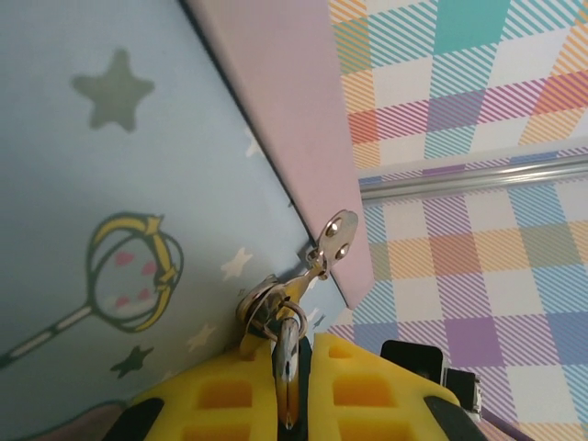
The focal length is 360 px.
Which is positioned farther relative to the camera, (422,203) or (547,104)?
(422,203)

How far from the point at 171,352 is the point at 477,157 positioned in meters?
0.806

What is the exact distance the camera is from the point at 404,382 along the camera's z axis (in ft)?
0.217

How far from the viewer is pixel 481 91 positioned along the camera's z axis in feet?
1.910

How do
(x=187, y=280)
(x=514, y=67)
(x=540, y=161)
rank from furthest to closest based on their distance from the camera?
(x=540, y=161) > (x=514, y=67) > (x=187, y=280)

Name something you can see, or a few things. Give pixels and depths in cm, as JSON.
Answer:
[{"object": "padlock", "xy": [288, 344], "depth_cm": 7.0}]

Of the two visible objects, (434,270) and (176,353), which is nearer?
(176,353)

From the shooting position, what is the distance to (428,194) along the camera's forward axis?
80.5cm

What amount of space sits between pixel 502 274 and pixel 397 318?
0.222 meters

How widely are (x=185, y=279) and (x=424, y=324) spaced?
725 millimetres

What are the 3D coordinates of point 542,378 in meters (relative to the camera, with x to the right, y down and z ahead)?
(0.436, 0.269, 0.614)

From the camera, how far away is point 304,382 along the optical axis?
0.220 ft

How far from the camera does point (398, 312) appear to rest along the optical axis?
0.726 metres

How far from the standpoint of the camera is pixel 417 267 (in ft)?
2.478

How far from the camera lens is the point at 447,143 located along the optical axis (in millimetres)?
702

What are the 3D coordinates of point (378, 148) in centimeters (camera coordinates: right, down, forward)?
(17.7, -14.5, 71.6)

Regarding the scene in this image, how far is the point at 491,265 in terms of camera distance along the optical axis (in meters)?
0.716

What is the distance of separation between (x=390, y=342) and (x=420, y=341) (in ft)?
1.636
